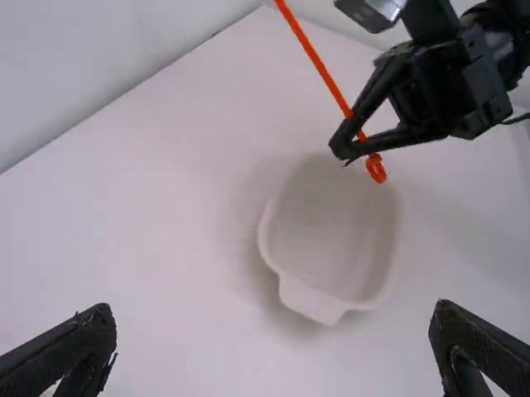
Looking at this photo, what's the depth of the white bowl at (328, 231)? Give it in centimeters. Digits only.
38.2
Should you shift left or right to be lined up with the white bowl?
right
